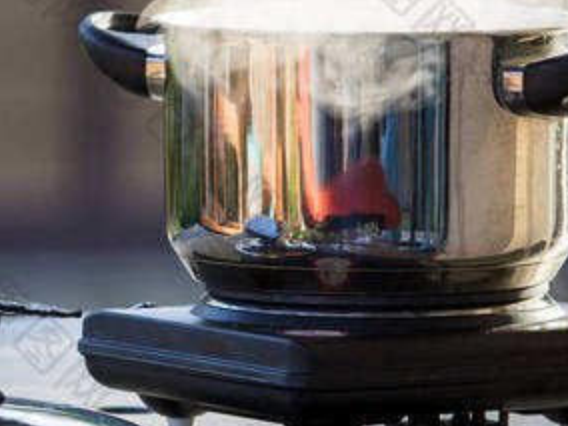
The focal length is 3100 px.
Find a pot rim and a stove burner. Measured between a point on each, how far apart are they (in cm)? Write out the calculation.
Pot rim: at (257, 31), depth ≈ 146.5 cm
Stove burner: at (377, 315), depth ≈ 149.0 cm
Gap across the image ≈ 14.8 cm
Depth gap = 149.0 − 146.5 = 2.5 cm
Total distance = √(gap across the image² + depth gap²) = √(14.8² + 2.5²) = 15.0 cm
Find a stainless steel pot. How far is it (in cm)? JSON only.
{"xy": [375, 163], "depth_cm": 145.8}
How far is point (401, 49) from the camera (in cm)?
145.2
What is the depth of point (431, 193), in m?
1.461
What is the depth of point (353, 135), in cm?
146.0
